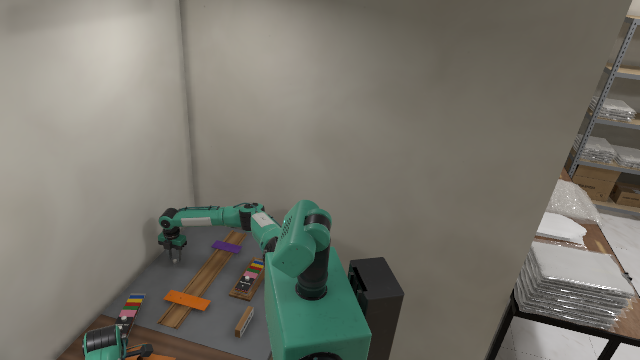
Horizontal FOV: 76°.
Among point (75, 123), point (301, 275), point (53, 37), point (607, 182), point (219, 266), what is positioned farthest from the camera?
point (607, 182)

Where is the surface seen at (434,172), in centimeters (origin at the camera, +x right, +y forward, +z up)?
(47.0, 169.0, 3.1)

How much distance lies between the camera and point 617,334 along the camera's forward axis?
5.715 feet

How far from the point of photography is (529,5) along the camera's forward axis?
4.404ft

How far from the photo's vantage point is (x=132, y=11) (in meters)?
1.409

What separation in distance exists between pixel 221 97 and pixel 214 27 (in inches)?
11.37

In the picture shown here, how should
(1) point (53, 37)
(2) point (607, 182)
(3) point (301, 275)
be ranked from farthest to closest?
(2) point (607, 182), (1) point (53, 37), (3) point (301, 275)

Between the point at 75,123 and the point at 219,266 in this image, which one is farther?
the point at 219,266

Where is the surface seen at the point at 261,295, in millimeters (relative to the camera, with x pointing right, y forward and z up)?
(-242, 1701, -477)

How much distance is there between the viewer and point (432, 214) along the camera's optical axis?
5.835ft

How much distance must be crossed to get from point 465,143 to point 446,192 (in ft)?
0.749

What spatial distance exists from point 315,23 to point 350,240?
3.215 ft

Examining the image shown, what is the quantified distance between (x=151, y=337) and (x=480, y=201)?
1.369 meters

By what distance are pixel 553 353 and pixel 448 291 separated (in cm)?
118.8

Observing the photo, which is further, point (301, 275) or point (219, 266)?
point (219, 266)

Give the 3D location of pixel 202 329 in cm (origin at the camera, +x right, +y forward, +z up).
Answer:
(-43.6, 152.8, -55.5)

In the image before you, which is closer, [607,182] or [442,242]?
[442,242]

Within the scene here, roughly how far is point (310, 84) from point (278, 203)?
0.608 meters

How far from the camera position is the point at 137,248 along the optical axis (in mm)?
1711

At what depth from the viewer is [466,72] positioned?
1485 mm

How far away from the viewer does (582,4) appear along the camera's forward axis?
4.276ft

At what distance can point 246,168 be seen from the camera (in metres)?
1.929

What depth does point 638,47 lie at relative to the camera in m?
3.801
